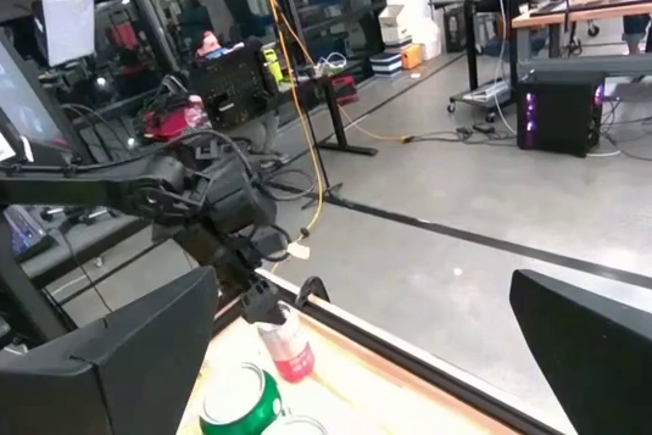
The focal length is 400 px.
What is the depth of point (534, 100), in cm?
263.5
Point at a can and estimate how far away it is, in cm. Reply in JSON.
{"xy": [240, 410], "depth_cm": 29.0}
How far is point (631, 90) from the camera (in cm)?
278.3
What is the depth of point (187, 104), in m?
2.585
